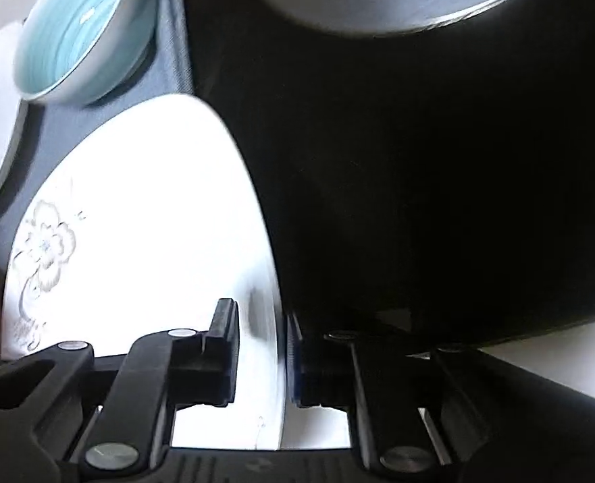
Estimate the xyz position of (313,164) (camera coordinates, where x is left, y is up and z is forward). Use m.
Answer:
(-0.007, 0.033, 0.217)

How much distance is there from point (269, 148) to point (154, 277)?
80mm

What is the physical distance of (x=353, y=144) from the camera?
0.21 metres

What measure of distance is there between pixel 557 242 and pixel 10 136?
0.34 meters

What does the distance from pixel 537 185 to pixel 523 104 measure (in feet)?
0.11

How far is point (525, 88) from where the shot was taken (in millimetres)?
177

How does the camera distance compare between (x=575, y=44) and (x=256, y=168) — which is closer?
(x=575, y=44)

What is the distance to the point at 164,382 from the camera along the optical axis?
0.257 ft

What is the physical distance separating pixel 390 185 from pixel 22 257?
0.18 m

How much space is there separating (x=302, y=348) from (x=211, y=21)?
232 millimetres

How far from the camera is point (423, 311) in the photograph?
0.18 m

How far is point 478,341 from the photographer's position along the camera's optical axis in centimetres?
16.9

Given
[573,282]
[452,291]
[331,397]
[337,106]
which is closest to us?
[331,397]

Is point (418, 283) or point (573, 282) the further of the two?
point (418, 283)

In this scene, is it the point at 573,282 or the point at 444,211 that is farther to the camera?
the point at 444,211

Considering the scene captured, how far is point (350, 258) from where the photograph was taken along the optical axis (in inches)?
7.86

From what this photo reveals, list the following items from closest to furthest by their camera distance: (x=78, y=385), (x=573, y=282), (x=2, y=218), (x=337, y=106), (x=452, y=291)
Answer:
1. (x=78, y=385)
2. (x=573, y=282)
3. (x=452, y=291)
4. (x=337, y=106)
5. (x=2, y=218)

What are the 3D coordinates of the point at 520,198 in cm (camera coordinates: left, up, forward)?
(-8.2, 1.4, 17.1)

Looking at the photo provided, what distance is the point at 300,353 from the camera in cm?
10.3

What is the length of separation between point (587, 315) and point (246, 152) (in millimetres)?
165

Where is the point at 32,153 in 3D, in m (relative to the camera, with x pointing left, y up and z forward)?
(0.201, 0.064, 0.341)

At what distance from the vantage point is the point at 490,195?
177 millimetres

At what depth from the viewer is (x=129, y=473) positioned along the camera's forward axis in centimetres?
5.5
